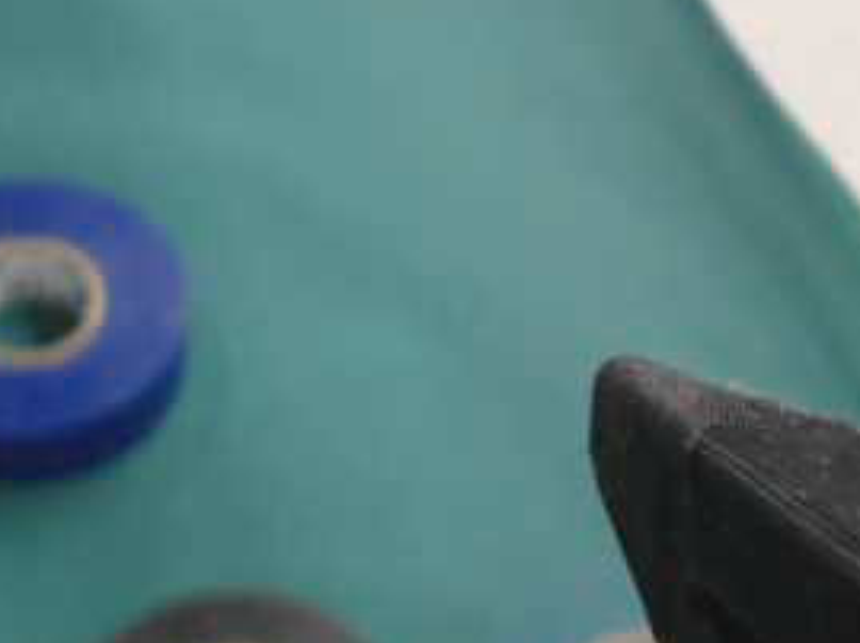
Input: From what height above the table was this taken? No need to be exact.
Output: The camera is at 370 mm.
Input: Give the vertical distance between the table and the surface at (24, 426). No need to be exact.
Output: Its height is 18 mm.
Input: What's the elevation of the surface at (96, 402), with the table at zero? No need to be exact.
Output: Its height is 18 mm.
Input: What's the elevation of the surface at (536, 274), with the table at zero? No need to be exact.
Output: Its height is 0 mm.
